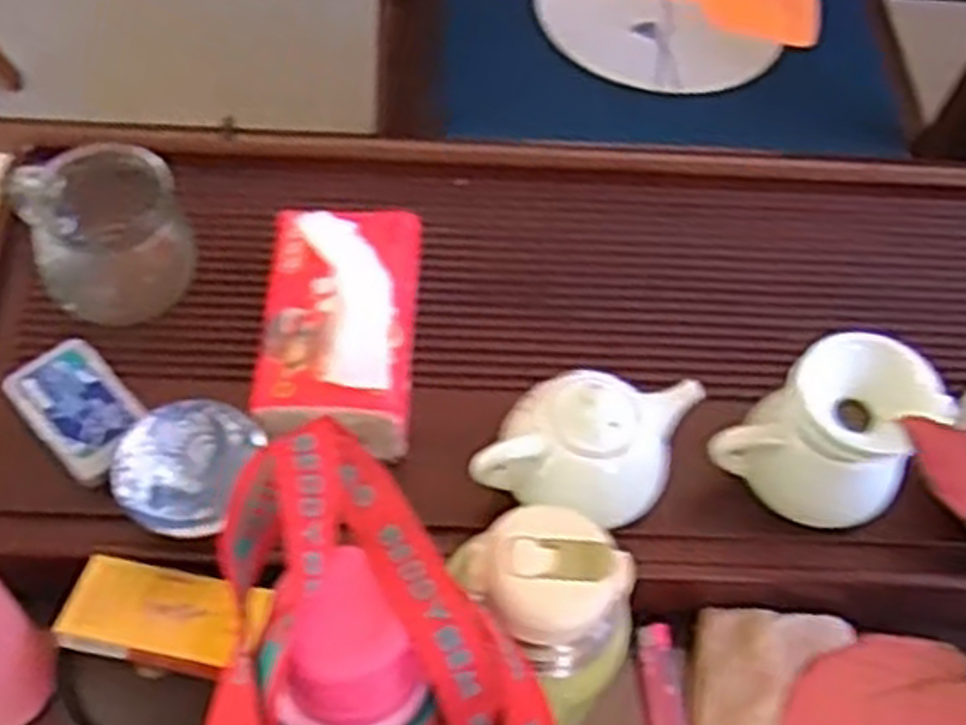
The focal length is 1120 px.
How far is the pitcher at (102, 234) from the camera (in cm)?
68.0
